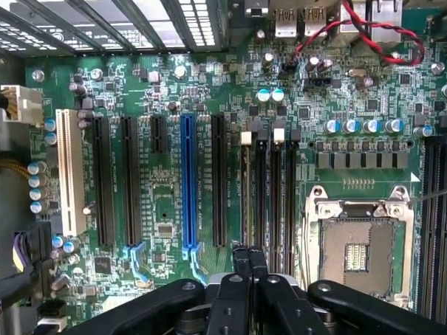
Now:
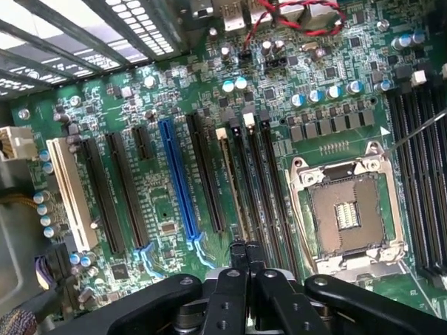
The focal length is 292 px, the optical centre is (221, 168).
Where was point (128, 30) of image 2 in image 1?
[177, 10]
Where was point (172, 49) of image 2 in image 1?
[214, 43]
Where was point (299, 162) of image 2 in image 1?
[319, 191]
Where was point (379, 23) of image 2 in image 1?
[434, 65]
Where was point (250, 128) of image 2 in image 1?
[277, 145]
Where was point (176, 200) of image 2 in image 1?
[181, 202]
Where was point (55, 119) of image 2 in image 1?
[71, 88]
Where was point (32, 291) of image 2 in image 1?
[5, 271]
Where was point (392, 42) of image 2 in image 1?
[443, 87]
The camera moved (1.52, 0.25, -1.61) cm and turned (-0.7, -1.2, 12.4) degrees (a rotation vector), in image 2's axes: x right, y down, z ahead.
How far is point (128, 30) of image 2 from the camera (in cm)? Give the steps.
In image 1: (177, 10)
Lens distortion: small
With the camera's turn undone = (177, 10) rotated by (0.7, 1.2, -12.4) degrees = (150, 19)
Parallax in x = 150 - 128 = 22 px
Pixels from centre = 150 - 221 = -71 px
Depth = (focal length * move right - pixels from centre * move ahead) / parallax = (292 * 1.52 - (-71) * (-1.61)) / 22 = (443.84 - 114.31) / 22 = 329.53 / 22 = 15.0 cm
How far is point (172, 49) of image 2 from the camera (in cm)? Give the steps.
In image 1: (214, 43)
Lens distortion: small
With the camera's turn undone = (214, 43) rotated by (0.7, 1.2, -12.4) degrees = (193, 43)
Parallax in x = 193 - 172 = 21 px
Pixels from centre = 193 - 221 = -28 px
Depth = (focal length * move right - pixels from centre * move ahead) / parallax = (292 * 1.52 - (-28) * (-1.61)) / 21 = (443.84 - 45.08) / 21 = 398.76 / 21 = 19.0 cm
